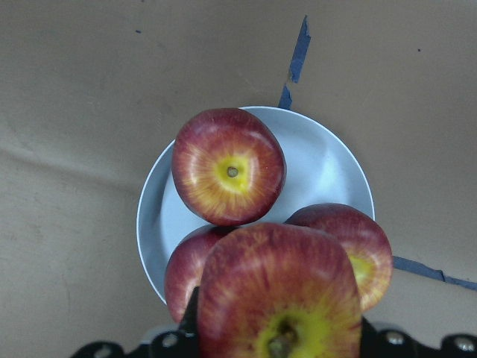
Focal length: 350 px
Given the apple @ (229,165) and the plate, the farther one from the lens is the plate.
The apple @ (229,165) is approximately 2.8 inches in width.
